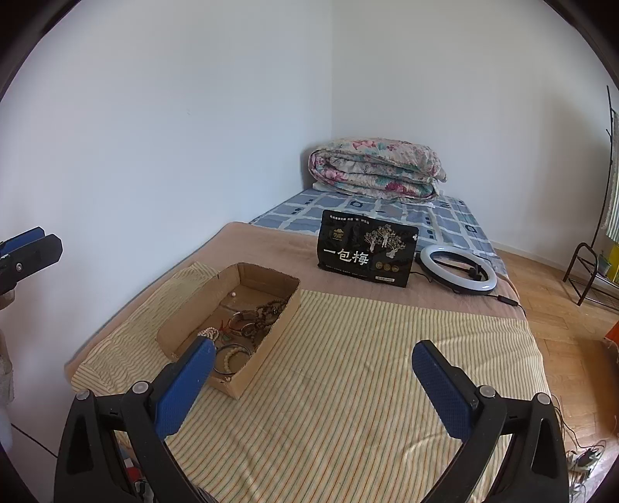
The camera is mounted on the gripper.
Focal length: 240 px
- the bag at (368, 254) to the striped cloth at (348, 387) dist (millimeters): 320
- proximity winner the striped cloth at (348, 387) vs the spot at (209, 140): striped cloth at (348, 387)
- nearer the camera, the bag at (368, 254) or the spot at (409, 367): spot at (409, 367)
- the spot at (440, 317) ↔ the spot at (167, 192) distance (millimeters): 747
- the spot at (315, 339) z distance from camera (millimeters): 416
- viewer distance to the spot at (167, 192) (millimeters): 542
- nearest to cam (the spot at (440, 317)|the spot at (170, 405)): spot at (170, 405)
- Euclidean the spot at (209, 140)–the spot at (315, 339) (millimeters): 657
